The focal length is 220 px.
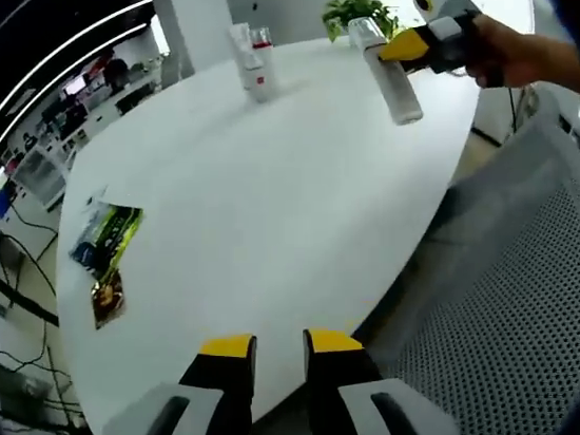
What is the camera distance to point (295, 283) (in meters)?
0.177

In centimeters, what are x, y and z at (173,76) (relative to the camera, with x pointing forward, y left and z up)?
(148.3, 100.0, 125.7)

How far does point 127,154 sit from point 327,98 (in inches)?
18.35

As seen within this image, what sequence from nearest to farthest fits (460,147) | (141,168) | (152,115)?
(460,147), (141,168), (152,115)

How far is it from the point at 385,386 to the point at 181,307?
0.584 feet

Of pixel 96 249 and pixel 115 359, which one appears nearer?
pixel 115 359

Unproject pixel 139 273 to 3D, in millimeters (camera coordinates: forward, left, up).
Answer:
(200, 165, -60)

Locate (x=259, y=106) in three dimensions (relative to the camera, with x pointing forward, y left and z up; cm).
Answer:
(41.9, 6.0, 23.0)

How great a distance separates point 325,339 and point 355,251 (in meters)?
0.109

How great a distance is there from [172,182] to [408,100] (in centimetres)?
31.2

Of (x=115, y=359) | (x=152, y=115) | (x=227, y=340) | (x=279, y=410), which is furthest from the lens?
(x=152, y=115)

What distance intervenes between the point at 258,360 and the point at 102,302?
0.198m

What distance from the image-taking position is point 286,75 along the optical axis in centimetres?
56.2

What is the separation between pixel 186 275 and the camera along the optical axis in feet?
0.636

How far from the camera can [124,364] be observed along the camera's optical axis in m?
0.135

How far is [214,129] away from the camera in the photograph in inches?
15.00

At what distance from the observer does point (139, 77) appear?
8.199 feet

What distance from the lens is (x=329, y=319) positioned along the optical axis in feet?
0.509

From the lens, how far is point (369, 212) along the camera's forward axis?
0.699 feet

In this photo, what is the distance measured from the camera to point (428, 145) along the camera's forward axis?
0.911ft

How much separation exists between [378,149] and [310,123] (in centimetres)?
12.3

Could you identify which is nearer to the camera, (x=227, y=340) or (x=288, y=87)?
(x=227, y=340)
